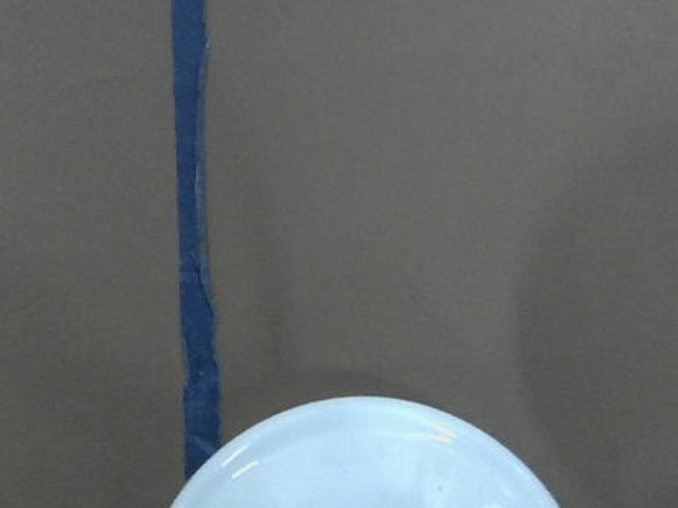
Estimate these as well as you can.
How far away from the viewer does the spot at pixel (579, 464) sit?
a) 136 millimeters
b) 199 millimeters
b)
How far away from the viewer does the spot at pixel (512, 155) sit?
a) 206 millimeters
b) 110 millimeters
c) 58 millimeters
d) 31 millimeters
a)
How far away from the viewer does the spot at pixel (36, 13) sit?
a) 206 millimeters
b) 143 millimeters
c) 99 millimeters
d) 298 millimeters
a)
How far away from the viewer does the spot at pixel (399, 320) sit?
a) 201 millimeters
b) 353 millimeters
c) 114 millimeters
a)
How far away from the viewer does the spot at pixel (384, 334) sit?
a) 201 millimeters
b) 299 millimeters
a)
